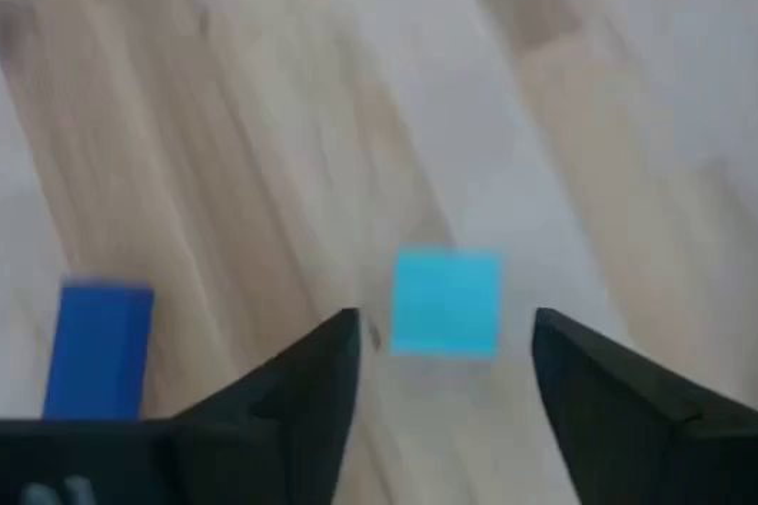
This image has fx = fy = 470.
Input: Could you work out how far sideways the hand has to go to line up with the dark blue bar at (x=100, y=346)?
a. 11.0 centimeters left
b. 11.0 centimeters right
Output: a. 11.0 centimeters left
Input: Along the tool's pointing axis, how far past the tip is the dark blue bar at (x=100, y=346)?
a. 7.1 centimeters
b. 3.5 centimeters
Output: b. 3.5 centimeters
